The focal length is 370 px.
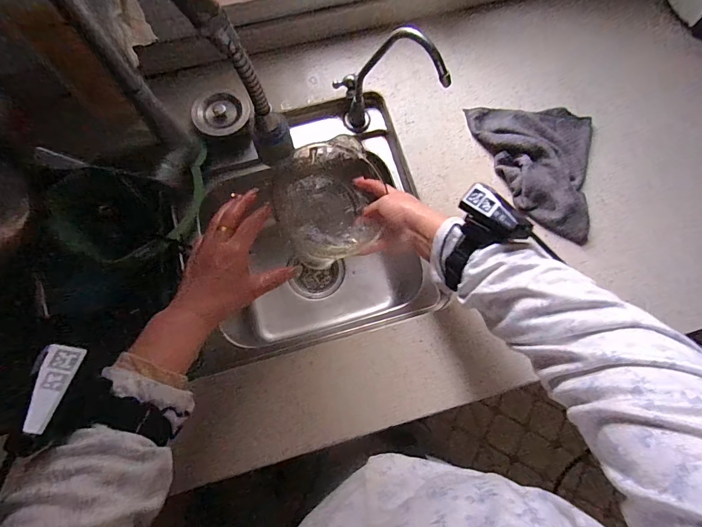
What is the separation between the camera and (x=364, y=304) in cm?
70.5

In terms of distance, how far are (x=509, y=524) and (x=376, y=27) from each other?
26.58 inches

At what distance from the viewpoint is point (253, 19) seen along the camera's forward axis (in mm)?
574

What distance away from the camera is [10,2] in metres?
0.46

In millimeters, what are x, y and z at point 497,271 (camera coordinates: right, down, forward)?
(134, 8, 341)

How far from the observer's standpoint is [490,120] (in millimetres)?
562

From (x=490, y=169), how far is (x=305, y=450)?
0.45 metres

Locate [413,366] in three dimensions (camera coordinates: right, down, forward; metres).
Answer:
(0.080, 0.131, 0.479)

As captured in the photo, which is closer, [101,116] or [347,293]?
[101,116]

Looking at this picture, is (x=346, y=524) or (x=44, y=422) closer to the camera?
(x=44, y=422)

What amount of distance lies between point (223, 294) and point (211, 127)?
12.66 inches

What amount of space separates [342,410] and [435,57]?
41.6cm

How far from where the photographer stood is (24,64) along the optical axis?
47.8 centimetres

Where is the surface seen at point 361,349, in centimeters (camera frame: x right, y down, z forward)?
(1.4, 11.3, 49.1)

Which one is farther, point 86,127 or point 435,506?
point 86,127

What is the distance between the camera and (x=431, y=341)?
484mm

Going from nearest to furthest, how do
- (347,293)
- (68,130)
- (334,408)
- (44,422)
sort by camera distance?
(44,422), (334,408), (68,130), (347,293)

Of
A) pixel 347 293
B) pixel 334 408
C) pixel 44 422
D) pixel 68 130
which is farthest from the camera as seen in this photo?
pixel 347 293

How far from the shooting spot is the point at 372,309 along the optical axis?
68.7 centimetres

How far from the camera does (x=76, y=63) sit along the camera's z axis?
1.692 feet

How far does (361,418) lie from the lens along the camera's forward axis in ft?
1.52

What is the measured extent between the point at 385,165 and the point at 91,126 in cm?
43.5

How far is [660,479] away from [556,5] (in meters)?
0.74
